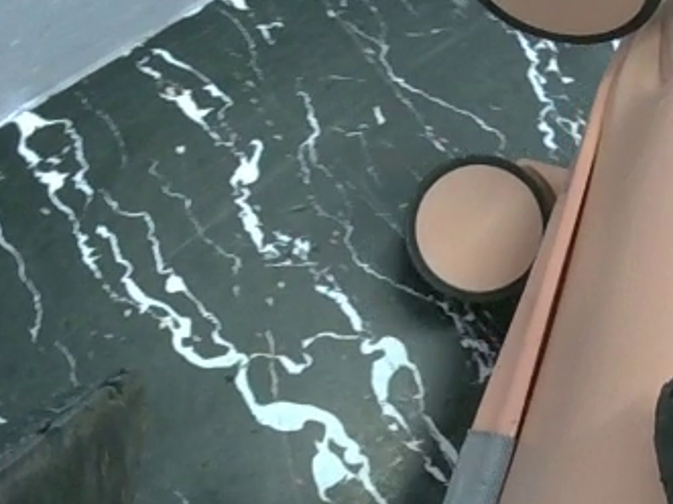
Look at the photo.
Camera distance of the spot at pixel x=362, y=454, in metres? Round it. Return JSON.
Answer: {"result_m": 0.34}
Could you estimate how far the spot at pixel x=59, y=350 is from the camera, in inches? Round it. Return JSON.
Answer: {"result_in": 14}
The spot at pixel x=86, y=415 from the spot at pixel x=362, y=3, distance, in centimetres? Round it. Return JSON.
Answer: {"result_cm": 31}
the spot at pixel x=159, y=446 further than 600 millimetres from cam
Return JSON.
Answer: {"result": false}
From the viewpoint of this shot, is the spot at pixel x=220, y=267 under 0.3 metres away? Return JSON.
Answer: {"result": false}
